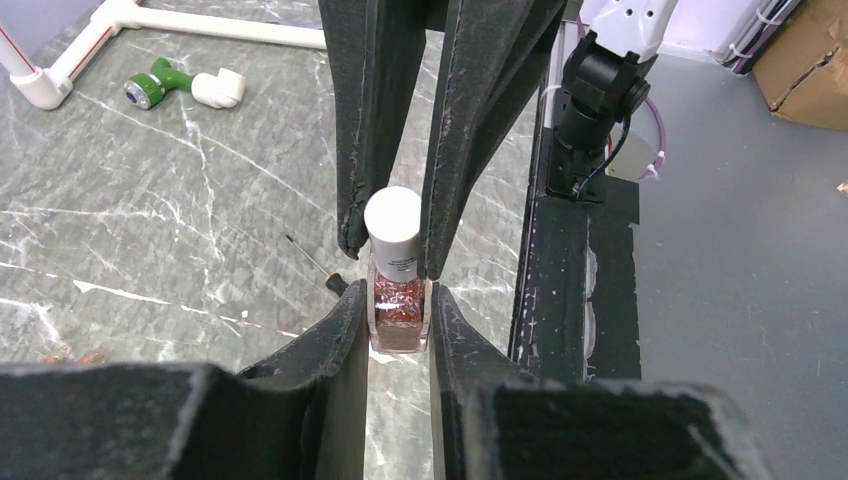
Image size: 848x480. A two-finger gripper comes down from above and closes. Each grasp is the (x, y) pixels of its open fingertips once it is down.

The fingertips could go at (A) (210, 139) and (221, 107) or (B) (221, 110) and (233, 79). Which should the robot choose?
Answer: B

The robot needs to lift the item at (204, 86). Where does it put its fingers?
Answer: [[189, 87], [257, 88]]

